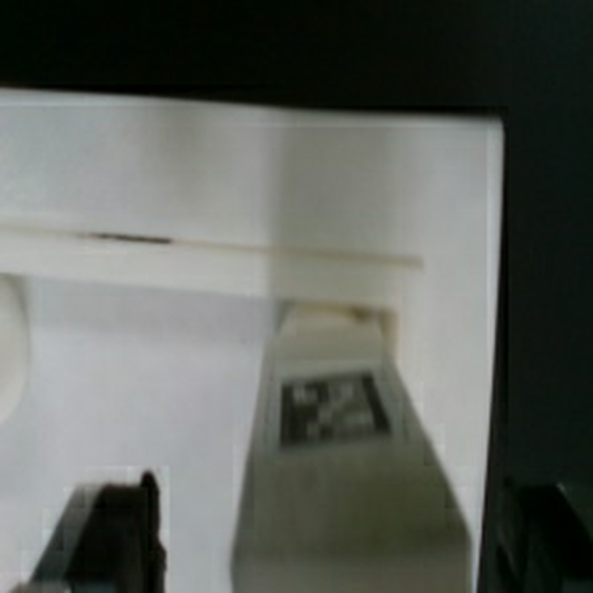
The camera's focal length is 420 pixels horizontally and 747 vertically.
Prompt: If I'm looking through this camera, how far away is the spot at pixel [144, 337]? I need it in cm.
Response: approximately 14.4 centimeters

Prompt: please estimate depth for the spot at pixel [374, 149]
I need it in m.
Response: approximately 0.113 meters

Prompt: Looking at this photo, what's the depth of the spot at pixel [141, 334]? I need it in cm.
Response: approximately 14.3 centimeters

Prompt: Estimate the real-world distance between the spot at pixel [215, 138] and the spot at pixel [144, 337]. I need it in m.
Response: approximately 0.054 meters

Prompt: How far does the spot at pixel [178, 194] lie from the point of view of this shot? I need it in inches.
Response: approximately 4.5 inches

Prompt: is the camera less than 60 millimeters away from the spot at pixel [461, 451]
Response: no

